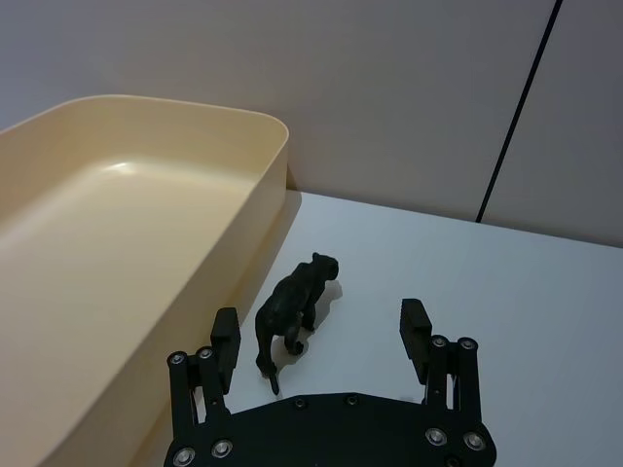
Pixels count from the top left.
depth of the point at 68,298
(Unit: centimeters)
The point at 68,298 appears at a camera distance of 30.9cm.

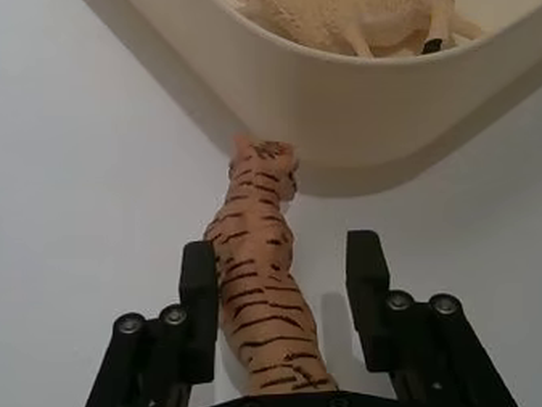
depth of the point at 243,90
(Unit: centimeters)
The point at 243,90 appears at a camera distance of 20.9cm.

